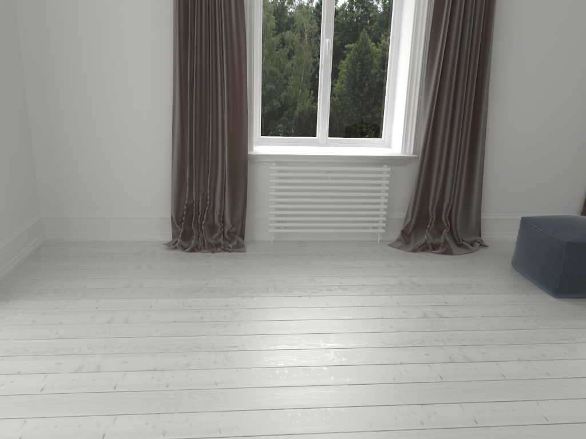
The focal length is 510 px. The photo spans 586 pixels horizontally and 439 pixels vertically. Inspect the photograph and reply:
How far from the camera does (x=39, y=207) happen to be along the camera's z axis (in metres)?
3.67

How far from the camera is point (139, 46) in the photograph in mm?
3417

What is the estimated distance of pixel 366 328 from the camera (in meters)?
2.62

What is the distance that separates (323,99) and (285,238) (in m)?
1.12

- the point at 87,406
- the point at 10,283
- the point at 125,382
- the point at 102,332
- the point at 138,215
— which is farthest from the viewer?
the point at 138,215

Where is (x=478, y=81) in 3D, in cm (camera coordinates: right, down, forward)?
(131, -98, 359)

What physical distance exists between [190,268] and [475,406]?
1.94 meters

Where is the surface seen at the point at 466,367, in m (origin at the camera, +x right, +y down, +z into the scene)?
(0.79, 0.67, 2.31)

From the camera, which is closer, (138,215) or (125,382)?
(125,382)

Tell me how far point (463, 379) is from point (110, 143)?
275 cm

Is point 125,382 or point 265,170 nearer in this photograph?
point 125,382

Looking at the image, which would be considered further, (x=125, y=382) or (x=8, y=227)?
(x=8, y=227)

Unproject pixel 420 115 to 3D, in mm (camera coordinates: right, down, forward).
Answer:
(937, -768, 3734)

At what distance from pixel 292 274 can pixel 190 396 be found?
134cm

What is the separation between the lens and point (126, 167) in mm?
3645

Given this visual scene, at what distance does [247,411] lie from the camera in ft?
6.43

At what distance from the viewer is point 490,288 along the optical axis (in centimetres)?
316

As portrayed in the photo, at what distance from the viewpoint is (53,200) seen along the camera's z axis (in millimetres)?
3665

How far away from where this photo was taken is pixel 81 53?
340 centimetres

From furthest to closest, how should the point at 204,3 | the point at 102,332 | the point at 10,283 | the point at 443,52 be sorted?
the point at 443,52, the point at 204,3, the point at 10,283, the point at 102,332

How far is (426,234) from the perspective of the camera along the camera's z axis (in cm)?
376

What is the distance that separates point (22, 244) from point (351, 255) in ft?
7.30

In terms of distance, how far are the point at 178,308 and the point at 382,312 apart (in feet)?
3.67
